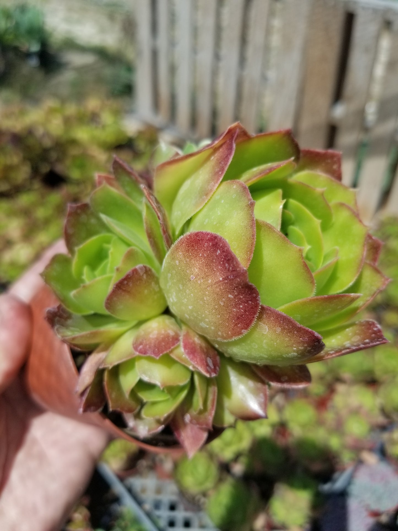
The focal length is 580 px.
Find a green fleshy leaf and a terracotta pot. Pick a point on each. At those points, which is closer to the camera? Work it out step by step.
Green fleshy leaf: pixel (273, 341), depth: about 17.7 cm
Terracotta pot: pixel (64, 375), depth: about 23.4 cm
Depths: 17.7 < 23.4
Closer: green fleshy leaf
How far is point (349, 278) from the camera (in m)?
0.196
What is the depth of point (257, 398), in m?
0.202
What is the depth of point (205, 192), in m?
0.184
